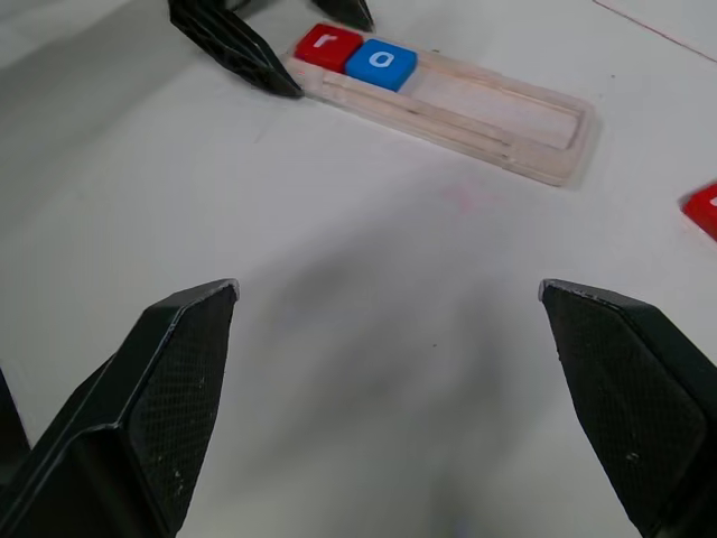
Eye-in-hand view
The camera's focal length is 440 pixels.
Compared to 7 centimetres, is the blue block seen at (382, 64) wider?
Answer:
no
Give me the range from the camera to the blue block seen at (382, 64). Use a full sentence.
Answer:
The distance between the lens and the blue block seen at (382, 64) is 24.2 centimetres.
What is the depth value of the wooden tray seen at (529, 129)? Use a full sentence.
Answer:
The depth of the wooden tray seen at (529, 129) is 22.3 centimetres.
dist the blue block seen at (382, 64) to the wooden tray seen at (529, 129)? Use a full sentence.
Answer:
The 3D distance between the blue block seen at (382, 64) and the wooden tray seen at (529, 129) comes to 8.6 centimetres.
